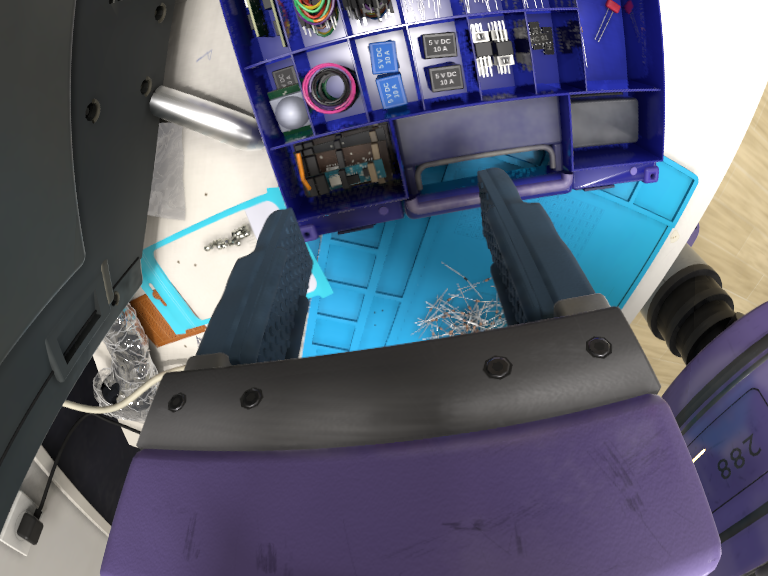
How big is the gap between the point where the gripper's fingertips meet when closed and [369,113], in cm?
9.9

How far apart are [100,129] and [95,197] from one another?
0.040 m

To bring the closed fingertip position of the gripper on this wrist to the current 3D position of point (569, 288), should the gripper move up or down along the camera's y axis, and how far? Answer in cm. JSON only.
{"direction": "down", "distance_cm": 2.7}

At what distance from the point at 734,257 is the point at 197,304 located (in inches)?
71.07

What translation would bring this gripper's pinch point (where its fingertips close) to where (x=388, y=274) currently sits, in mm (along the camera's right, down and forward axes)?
(2, 16, 180)

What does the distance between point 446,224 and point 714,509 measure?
0.422 meters

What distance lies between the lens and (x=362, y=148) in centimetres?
23.2

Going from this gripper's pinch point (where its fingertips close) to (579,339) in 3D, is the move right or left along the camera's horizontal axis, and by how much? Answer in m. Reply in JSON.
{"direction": "right", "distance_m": 0.031}

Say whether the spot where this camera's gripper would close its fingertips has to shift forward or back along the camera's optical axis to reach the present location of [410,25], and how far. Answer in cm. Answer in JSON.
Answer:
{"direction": "forward", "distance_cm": 2.5}

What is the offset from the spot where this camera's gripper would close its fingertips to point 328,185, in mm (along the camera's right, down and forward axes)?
(-37, -37, 87)

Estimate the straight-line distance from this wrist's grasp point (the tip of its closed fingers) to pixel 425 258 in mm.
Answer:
171

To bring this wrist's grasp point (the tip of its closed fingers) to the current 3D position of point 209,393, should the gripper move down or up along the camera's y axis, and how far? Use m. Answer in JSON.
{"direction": "down", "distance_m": 0.047}

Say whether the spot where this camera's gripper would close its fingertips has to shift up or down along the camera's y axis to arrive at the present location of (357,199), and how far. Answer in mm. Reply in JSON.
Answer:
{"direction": "up", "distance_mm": 29}

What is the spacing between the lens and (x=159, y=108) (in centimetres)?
21.1

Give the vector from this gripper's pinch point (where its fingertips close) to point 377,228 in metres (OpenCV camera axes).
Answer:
(-0.007, -0.019, 0.154)

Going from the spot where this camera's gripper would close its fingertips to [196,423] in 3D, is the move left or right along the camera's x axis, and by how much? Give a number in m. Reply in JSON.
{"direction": "left", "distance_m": 0.037}

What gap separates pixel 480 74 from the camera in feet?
0.743

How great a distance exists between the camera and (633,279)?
0.329 metres

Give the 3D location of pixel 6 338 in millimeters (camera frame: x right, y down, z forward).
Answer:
(-159, 21, 112)

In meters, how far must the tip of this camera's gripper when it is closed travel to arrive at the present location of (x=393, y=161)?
0.113
